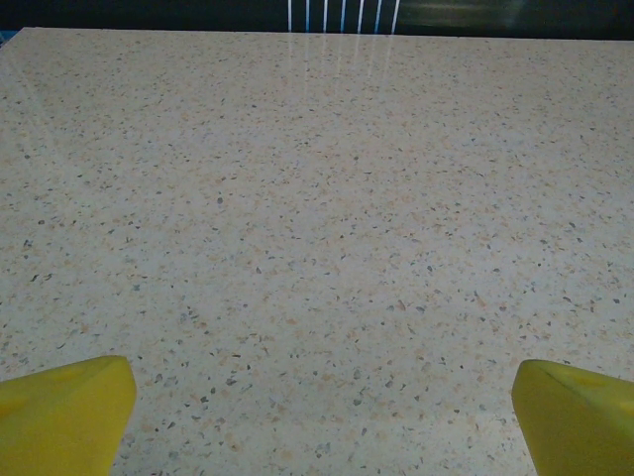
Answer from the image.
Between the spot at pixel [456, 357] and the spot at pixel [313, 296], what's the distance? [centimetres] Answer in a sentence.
The vector from the spot at pixel [456, 357] to the spot at pixel [313, 296] has a length of 7.1 centimeters.
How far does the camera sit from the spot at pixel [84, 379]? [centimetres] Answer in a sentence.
The depth of the spot at pixel [84, 379] is 7.7 centimeters.
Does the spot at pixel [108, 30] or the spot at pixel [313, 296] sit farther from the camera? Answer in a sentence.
Out of the spot at pixel [108, 30] and the spot at pixel [313, 296], the one further from the camera is the spot at pixel [108, 30].
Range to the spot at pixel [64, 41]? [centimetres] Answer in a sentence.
The spot at pixel [64, 41] lies at roughly 37.1 centimeters from the camera.
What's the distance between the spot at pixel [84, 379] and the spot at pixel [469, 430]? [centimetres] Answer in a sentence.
The distance of the spot at pixel [84, 379] from the spot at pixel [469, 430] is about 14.0 centimeters.
